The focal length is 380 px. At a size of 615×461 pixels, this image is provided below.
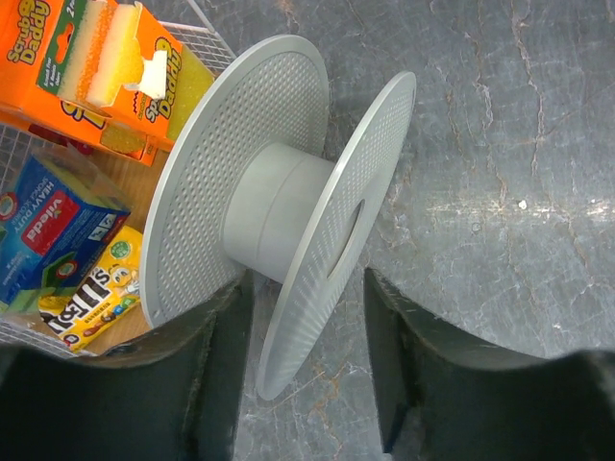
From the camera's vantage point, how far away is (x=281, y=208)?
199 mm

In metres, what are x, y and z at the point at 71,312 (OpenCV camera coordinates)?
(-0.205, 0.069, 0.316)

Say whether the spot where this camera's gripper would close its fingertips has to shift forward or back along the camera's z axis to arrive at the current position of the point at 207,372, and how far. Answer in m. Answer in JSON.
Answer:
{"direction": "back", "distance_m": 0.066}

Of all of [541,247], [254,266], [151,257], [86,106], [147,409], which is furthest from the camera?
[541,247]

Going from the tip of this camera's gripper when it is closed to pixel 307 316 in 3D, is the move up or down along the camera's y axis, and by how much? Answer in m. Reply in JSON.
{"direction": "down", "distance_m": 0.025}

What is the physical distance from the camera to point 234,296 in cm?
11.5

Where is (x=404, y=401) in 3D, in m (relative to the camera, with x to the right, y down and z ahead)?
(0.021, 0.039, 0.086)

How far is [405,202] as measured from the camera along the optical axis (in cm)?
32.4

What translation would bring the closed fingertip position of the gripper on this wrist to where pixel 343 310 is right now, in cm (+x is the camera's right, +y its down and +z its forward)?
(2.8, 4.9, 17.5)

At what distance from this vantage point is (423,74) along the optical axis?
1.096 ft

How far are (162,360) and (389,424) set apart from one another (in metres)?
0.067

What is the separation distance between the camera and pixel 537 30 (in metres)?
0.318

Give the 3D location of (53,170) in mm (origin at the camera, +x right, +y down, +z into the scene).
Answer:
(-216, -51, 310)

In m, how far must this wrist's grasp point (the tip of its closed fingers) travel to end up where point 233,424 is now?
0.057

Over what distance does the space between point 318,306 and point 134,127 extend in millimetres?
189

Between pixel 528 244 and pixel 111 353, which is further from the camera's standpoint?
pixel 528 244

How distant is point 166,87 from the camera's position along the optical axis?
27.4 centimetres

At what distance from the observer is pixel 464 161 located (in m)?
0.318

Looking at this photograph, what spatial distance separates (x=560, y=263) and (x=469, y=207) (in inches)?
3.21

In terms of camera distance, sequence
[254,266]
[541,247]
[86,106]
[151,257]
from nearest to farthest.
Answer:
[151,257]
[254,266]
[86,106]
[541,247]

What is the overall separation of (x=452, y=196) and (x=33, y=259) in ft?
1.143

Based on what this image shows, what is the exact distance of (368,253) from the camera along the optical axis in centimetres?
32.6

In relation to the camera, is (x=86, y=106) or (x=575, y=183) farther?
(x=575, y=183)

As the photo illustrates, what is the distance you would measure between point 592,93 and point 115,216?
0.422 meters

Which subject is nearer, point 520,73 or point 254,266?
point 254,266

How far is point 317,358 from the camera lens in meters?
0.324

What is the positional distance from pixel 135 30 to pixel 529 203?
0.318 m
